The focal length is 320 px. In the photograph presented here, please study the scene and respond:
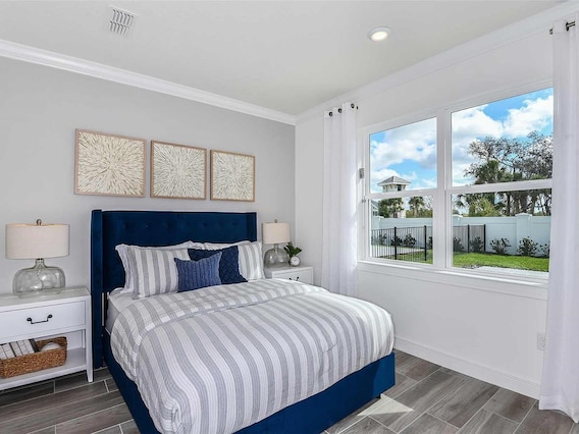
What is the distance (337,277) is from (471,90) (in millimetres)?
2249

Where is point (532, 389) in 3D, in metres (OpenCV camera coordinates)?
(1.75, 1.24, 2.30)

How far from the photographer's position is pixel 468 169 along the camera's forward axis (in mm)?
2806

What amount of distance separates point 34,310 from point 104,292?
1.95 feet

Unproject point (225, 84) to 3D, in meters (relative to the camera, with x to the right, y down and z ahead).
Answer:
(-0.67, -1.40, 3.39)

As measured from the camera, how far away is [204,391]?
4.60 ft

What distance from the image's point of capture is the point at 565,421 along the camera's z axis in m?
2.02

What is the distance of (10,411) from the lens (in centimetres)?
218

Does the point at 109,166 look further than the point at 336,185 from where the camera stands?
No

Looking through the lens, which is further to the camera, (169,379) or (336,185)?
(336,185)

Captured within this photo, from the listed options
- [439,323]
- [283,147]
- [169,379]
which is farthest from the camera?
[283,147]

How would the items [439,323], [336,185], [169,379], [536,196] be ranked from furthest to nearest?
[336,185] → [439,323] → [536,196] → [169,379]

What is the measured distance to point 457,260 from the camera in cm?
288

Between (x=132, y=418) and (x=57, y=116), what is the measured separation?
8.27ft

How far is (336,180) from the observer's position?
12.2 ft

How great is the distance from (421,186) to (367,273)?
1.08m

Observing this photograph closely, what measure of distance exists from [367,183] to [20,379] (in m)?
3.50

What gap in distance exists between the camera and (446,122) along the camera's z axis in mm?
2918

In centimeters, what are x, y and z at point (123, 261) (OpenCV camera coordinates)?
(-144, 39, 281)

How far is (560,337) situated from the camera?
2079 mm

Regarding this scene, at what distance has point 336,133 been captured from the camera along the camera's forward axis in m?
3.73

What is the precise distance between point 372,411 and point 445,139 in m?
2.33

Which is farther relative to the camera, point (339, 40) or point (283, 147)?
point (283, 147)
